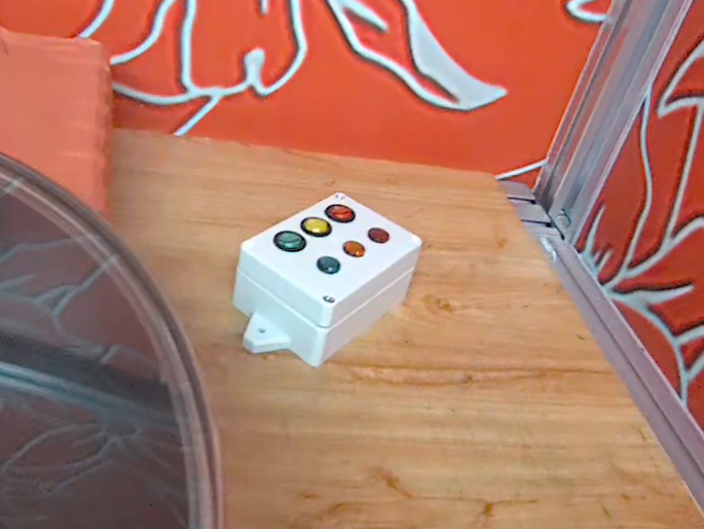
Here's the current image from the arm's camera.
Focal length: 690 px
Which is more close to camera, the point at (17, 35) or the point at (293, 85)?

the point at (17, 35)

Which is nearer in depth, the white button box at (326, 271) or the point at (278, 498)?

the point at (278, 498)

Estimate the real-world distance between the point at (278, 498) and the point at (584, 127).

38.2 centimeters

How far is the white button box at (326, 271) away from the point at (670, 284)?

26.5 centimeters

